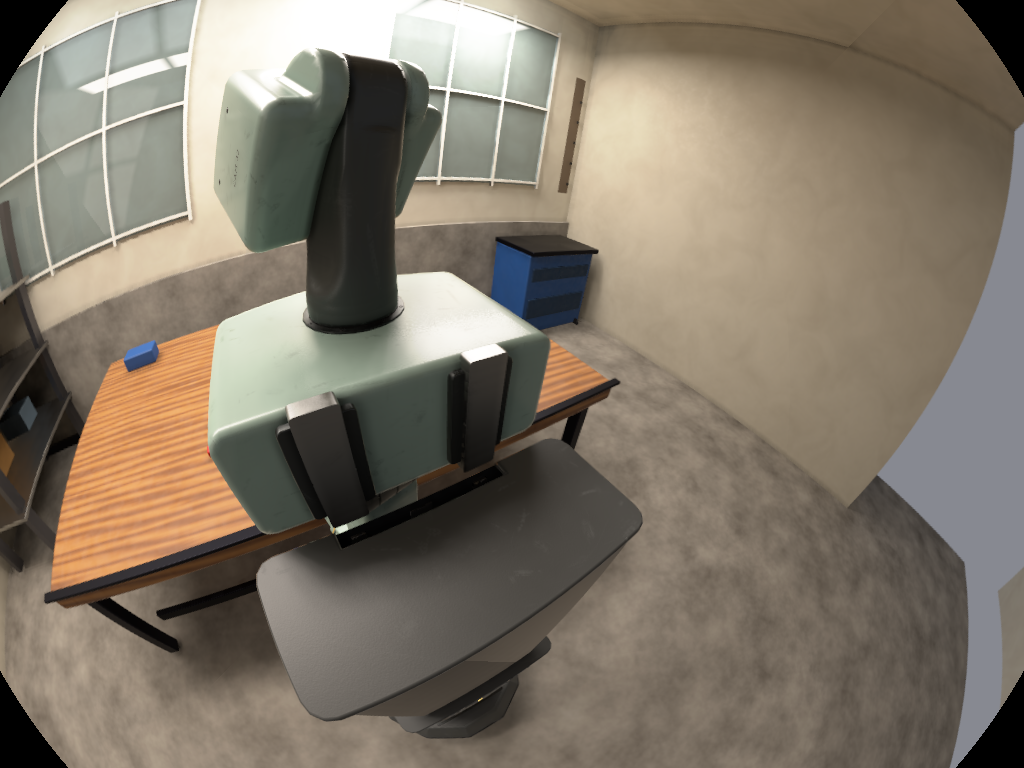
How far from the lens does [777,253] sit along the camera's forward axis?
7.103ft

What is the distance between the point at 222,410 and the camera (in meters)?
0.123

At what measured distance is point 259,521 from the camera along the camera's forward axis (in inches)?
5.72

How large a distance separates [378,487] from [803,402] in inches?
130.80

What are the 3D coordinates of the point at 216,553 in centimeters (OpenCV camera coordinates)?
(-88.4, 50.7, 70.9)

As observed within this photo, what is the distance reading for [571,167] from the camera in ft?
11.283

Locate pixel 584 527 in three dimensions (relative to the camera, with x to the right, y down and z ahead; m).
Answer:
(0.044, 0.087, 0.200)

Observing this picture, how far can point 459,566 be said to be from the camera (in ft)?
0.558

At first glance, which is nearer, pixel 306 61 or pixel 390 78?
pixel 306 61

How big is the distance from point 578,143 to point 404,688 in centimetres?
432.9

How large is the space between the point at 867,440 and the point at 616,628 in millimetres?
2562

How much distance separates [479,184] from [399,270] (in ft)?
3.640

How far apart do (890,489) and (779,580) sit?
2.639m

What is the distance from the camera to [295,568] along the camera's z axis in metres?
0.148

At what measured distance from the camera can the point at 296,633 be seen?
0.120 m

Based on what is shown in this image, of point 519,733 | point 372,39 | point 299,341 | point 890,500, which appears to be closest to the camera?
point 299,341

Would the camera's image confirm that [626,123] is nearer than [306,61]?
No

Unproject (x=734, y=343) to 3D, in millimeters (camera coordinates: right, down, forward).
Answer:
(1999, -364, 2733)

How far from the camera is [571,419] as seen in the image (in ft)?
5.921

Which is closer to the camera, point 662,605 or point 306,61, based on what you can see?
point 306,61

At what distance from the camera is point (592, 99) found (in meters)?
2.932

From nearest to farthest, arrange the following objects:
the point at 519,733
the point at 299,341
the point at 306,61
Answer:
1. the point at 306,61
2. the point at 299,341
3. the point at 519,733

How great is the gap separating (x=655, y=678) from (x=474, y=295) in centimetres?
184.6
